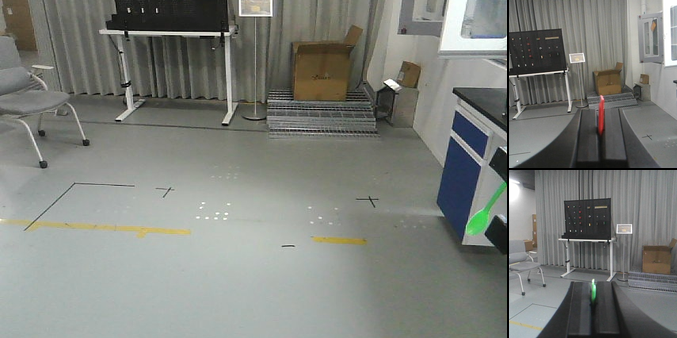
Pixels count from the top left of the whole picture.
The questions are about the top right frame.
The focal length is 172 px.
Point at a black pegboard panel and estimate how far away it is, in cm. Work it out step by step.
Pixel: (535, 49)
Edge pixels: (510, 54), (563, 49)
Span in the image = √((563 - 510)² + (54 - 49)²) = 53 px
Actual span ≈ 93.8 cm
Distance = focal length · actual span / span in the image = 172 · 93.8 / 53 = 304.4 cm
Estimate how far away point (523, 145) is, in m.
2.308
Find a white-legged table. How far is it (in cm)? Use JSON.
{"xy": [543, 73], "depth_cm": 320.2}
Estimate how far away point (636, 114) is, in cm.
298.9
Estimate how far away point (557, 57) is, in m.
3.197
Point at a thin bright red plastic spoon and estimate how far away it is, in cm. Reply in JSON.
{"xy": [602, 117], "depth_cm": 9.1}
